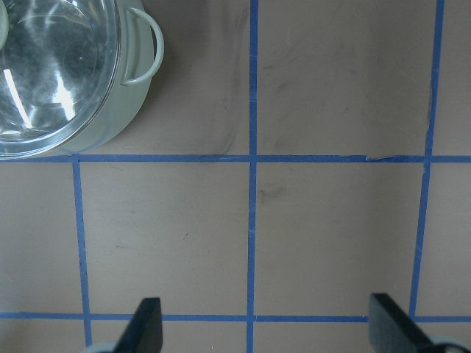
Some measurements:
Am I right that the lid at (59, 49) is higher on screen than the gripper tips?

yes

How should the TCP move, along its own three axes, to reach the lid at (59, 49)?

left 21.3 centimetres / up 18.0 centimetres / forward 24.0 centimetres

